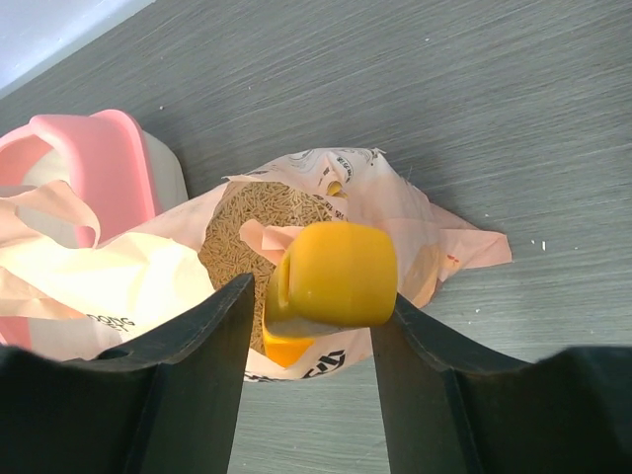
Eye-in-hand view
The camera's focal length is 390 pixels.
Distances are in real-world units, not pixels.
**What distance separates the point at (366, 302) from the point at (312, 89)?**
around 35.1 centimetres

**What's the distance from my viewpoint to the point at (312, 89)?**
around 40.0 centimetres

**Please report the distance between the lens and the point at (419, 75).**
around 34.7 centimetres

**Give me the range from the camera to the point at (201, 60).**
around 47.4 centimetres

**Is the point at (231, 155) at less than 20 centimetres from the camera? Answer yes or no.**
no

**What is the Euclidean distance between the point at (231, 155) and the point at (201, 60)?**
around 13.2 centimetres

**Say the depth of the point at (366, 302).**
around 9.3 centimetres

